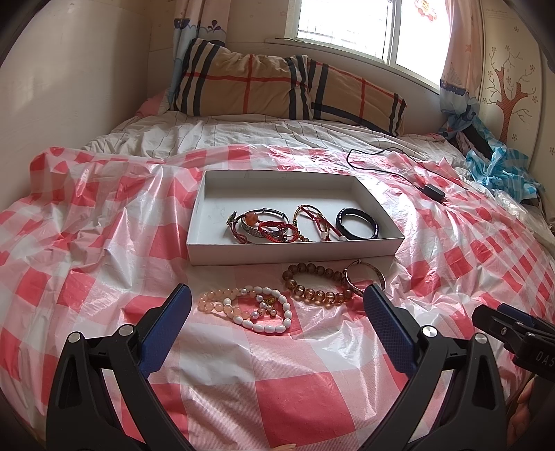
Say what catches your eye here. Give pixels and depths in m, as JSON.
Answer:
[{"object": "white box", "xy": [295, 252], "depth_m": 0.244}]

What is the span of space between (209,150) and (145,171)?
211mm

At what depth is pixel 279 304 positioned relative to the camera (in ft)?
0.679

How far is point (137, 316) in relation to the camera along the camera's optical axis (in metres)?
0.150

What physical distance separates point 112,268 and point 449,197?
0.791 meters

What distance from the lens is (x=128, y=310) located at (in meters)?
0.153

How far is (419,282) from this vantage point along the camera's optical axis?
0.790 feet

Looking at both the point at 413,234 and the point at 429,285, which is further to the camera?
the point at 413,234

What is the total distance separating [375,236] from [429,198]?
322mm

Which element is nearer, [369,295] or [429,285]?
[369,295]

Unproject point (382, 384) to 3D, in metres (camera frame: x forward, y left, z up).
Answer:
(0.116, -0.083, -0.123)

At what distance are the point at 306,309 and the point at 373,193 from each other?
1.014ft

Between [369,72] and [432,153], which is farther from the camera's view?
[369,72]

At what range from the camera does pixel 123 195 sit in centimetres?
28.9

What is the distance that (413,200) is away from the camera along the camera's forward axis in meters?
0.382

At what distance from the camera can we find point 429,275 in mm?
246

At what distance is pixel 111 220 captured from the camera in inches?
9.58

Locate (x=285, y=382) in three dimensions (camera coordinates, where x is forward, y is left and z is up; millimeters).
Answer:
(117, -7, -107)
